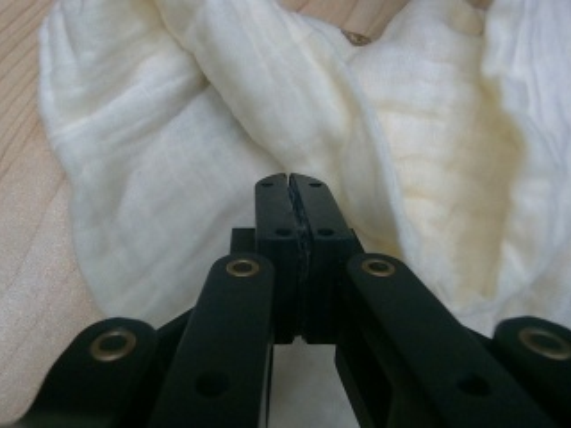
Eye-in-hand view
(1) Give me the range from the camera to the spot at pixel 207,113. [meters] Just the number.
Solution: 0.109
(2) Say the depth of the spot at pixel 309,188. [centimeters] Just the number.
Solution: 10.0
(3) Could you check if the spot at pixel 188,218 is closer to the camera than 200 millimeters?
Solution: yes
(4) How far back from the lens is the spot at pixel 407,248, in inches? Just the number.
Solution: 4.0
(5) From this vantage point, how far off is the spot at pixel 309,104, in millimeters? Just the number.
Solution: 104
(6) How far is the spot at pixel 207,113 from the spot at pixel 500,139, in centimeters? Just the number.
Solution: 8.7
